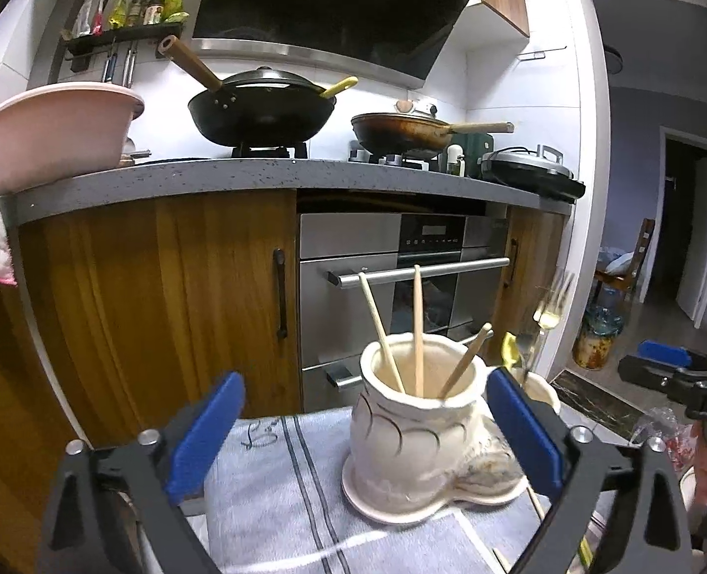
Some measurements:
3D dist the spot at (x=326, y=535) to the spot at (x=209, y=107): 70 cm
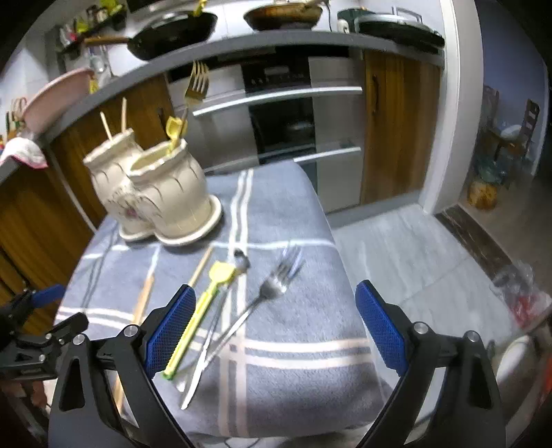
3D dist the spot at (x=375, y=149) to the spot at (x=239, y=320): 78 cm
